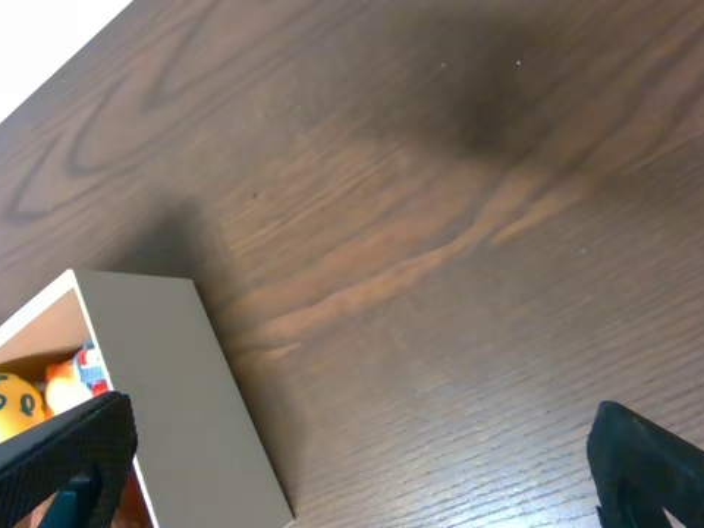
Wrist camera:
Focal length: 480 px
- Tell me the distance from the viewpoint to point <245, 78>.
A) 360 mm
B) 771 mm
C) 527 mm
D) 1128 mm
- A) 360 mm
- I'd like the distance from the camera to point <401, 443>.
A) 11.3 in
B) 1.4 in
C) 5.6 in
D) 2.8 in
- A) 11.3 in
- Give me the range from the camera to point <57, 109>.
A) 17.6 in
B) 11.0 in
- A) 17.6 in
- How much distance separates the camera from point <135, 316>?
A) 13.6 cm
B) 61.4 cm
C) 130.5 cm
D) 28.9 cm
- D) 28.9 cm
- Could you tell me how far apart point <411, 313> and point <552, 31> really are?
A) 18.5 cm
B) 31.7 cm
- A) 18.5 cm
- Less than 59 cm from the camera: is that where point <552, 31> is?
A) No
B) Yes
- B) Yes
